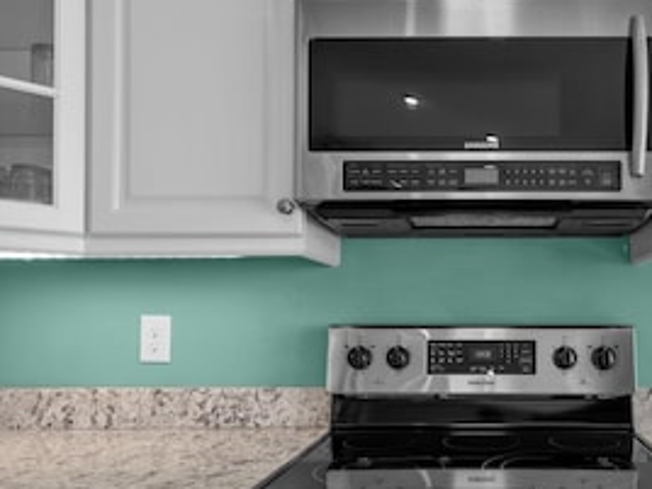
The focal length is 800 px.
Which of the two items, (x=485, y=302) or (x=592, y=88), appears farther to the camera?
(x=485, y=302)

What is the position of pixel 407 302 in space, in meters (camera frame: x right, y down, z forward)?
(0.21, 0.15, 1.97)

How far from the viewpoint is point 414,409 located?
6.06 feet

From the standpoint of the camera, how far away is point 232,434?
6.32 feet

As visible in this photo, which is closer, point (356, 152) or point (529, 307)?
point (356, 152)

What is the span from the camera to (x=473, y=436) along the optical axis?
1785 millimetres

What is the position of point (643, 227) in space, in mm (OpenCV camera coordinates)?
(711, -41, 1713)

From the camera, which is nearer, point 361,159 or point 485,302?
point 361,159

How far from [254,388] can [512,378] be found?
25.2 inches

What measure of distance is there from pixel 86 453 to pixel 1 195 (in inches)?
21.0

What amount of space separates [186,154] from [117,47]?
254 millimetres

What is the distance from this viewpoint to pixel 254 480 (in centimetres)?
141

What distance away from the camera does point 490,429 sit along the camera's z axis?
5.87ft

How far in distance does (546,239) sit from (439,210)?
41 cm

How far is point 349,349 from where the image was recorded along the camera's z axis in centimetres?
187

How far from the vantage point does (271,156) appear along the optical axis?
171 cm

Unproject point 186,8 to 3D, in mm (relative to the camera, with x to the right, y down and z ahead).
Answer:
(-267, -473, 1774)

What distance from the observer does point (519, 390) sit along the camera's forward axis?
1.78m

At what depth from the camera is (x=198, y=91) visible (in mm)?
1754

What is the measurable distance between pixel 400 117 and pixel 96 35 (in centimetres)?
66

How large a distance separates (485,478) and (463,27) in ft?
2.84
